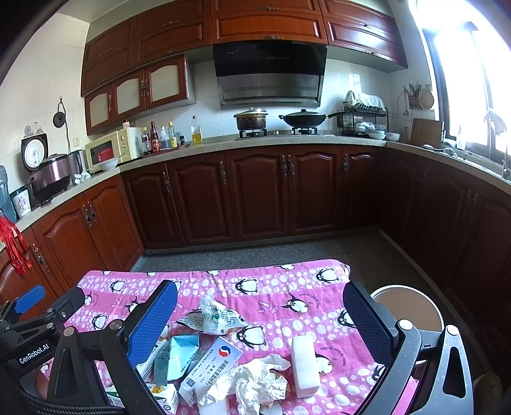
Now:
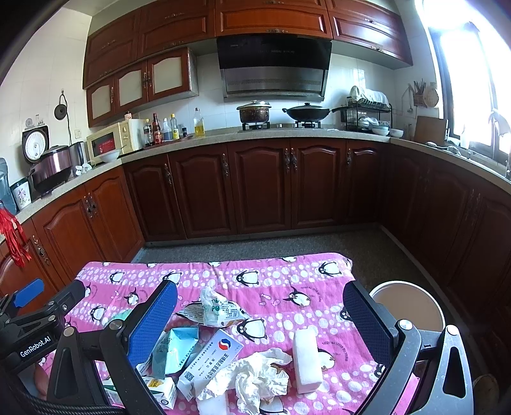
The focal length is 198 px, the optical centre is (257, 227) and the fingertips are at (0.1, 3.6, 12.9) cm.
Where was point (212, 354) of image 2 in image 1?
[213, 361]
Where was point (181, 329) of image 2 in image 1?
[182, 337]
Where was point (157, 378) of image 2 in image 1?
[159, 384]
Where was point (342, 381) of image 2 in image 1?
[340, 386]
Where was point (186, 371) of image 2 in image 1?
[187, 377]
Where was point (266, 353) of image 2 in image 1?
[265, 359]
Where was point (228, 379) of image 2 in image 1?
[228, 384]
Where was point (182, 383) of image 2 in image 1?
[184, 389]
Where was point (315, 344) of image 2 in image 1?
[313, 350]
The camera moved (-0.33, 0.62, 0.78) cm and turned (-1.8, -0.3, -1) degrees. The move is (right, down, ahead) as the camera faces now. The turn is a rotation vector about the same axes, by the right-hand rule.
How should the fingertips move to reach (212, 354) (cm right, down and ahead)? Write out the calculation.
Same point in image 1: (213, 361)
Lens distortion: too large to triangulate
Depth by eye ≈ 24.2 cm
Right of the camera ≈ -6.5 cm
Down from the camera ≈ 18.8 cm
Offset = (right, down, depth) - fingertips = (-6.5, 18.8, 24.2) - (0.1, 3.6, 12.9) = (-6.6, 15.2, 11.3) cm
If I closed now, would that point be between the fingertips? no
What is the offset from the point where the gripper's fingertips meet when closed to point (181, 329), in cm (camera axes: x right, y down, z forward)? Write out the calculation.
Same point in image 1: (182, 337)
Lens distortion: too large to triangulate
Depth by eye ≈ 26.3 cm
Right of the camera ≈ -11.9 cm
Down from the camera ≈ 16.0 cm
Offset = (right, down, depth) - fingertips = (-11.9, 16.0, 26.3) - (0.1, 3.6, 12.9) = (-12.0, 12.4, 13.4) cm
If I closed now, would that point be between the fingertips? no
